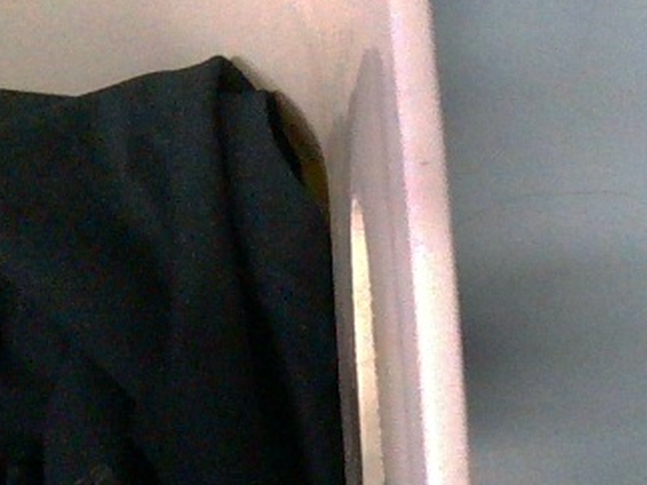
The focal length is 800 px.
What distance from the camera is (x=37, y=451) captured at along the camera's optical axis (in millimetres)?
240

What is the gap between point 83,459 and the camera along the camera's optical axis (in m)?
0.201

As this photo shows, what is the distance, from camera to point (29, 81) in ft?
0.847

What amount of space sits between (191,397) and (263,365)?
0.020 meters

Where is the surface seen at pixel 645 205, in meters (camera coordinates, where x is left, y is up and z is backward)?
(-0.122, 0.014, -0.298)

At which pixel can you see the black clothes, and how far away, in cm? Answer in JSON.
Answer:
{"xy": [21, 273], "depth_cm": 20.7}

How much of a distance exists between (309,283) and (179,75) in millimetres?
71

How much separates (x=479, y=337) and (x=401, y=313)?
0.229 metres

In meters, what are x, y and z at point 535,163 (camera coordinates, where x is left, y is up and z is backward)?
(-0.081, 0.030, -0.302)

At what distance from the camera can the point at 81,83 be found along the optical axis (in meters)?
0.258

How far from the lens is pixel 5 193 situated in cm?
21.5

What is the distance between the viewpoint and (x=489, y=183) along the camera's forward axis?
0.301 metres

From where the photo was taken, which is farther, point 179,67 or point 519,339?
point 519,339

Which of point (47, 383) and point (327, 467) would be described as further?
point (47, 383)

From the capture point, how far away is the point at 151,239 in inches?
8.37

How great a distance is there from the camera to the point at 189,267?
0.205m

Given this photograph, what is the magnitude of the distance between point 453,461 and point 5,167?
0.618ft

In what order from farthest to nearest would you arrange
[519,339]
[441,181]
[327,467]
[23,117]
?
[519,339] > [23,117] > [327,467] > [441,181]
